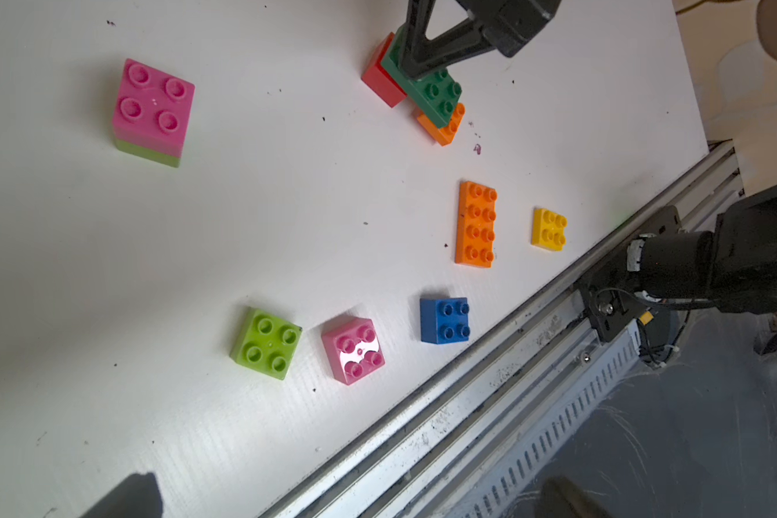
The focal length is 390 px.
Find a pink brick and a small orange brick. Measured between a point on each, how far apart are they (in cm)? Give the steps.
Pink brick: at (154, 95), depth ≈ 18.8 cm
Small orange brick: at (475, 197), depth ≈ 31.5 cm
Offset across the image ≈ 20.0 cm
Depth offset = 31.5 - 18.8 = 12.7 cm
Distance = √(offset across the image² + depth offset²) = √(20.0² + 12.7²) = 23.7 cm
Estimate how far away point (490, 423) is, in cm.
32.3
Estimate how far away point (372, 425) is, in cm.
27.8
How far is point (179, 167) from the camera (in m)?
0.226
